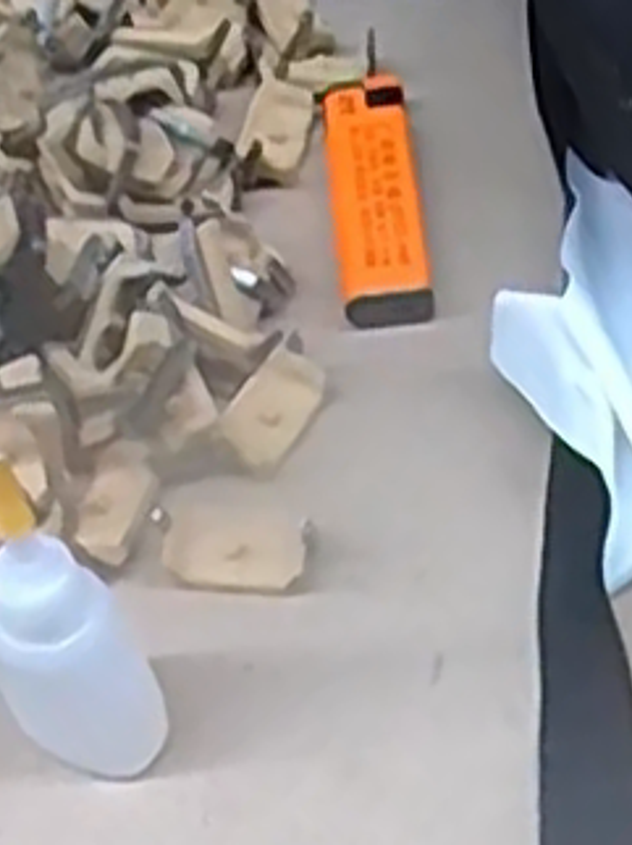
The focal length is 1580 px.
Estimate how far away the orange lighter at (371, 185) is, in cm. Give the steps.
Edges: (367, 76), (401, 325)
Real span ≈ 6.7 cm
Span in the image = √((401 − 367)² + (325 − 76)²) = 251 px
Depth = focal length × real span ÷ span in the image = 1580 × 6.7 ÷ 251 = 42.2 cm
